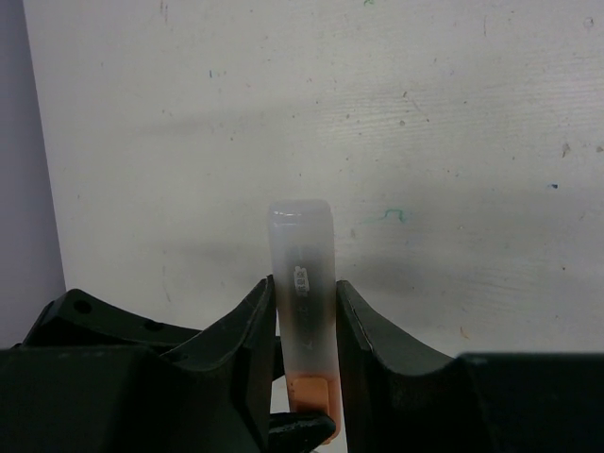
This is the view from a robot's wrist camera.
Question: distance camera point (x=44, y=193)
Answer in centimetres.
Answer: 58.2 centimetres.

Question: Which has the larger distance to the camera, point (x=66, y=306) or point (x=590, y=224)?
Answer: Point (x=590, y=224).

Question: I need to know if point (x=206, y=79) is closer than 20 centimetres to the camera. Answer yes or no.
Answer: No.

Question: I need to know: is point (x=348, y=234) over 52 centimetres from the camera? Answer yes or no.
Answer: No.

